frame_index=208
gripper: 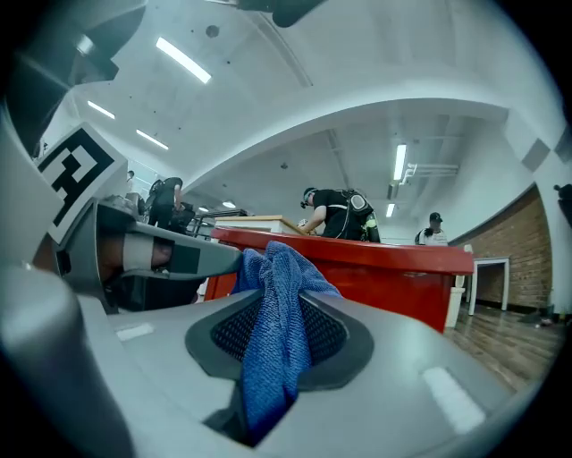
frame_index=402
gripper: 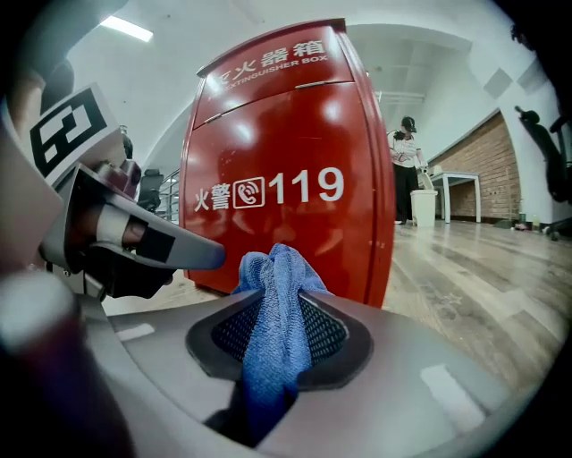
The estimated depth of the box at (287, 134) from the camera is 0.14 meters.
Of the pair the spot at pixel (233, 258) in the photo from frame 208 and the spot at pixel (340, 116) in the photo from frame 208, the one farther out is the spot at pixel (340, 116) in the photo from frame 208.
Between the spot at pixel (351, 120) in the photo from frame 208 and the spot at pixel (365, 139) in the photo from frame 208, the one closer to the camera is the spot at pixel (351, 120) in the photo from frame 208.
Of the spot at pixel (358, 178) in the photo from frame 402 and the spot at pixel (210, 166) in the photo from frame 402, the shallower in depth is the spot at pixel (358, 178) in the photo from frame 402.
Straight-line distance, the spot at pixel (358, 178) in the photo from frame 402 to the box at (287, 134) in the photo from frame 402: 0.10 meters.
